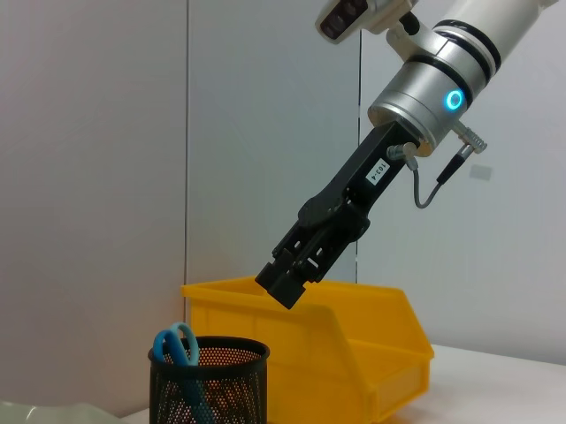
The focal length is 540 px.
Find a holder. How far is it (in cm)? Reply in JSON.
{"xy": [208, 389], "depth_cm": 33.1}
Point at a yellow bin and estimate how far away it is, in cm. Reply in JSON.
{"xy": [371, 354], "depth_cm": 56.2}
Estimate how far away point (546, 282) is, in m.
0.761
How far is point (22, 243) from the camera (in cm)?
44.6
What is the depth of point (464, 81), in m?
0.399
